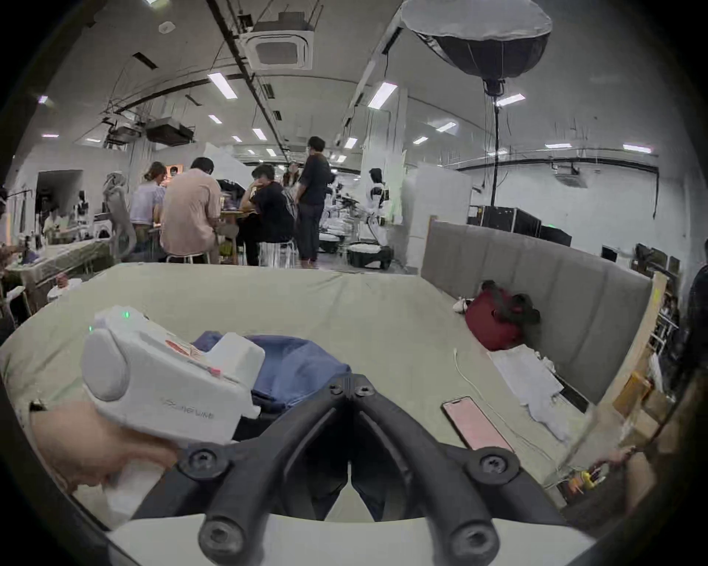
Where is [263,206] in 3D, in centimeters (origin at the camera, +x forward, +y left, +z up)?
(176.2, 85.0, 72.3)

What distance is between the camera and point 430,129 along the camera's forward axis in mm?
5444

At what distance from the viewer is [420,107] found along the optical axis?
4.868 metres

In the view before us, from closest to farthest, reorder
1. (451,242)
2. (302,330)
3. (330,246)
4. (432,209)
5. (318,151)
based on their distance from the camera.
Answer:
1. (302,330)
2. (451,242)
3. (318,151)
4. (432,209)
5. (330,246)

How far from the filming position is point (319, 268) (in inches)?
117.12

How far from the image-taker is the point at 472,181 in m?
2.821

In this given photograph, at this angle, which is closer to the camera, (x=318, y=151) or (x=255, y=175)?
(x=255, y=175)

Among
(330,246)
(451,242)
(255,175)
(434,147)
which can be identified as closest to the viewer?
(451,242)

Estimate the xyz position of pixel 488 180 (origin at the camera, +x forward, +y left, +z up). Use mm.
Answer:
(5546, -4516, 3470)

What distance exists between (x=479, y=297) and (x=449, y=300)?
23.4cm

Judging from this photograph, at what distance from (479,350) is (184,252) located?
1.778 metres

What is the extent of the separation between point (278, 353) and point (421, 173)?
10.626 feet

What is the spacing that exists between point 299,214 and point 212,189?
1061mm

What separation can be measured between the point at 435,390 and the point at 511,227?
3946 mm

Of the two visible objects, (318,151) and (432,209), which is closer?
(318,151)

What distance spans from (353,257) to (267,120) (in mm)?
5538

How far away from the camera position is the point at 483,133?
17.406 ft

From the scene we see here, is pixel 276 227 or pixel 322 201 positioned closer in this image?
pixel 276 227

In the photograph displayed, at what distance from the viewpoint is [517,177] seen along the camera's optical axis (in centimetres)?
437.7

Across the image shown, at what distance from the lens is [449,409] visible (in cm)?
32.3

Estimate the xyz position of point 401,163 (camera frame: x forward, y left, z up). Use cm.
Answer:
(339.5, -87.0, 221.4)

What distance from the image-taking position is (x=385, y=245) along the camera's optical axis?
319.1 centimetres

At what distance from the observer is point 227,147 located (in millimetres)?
5653
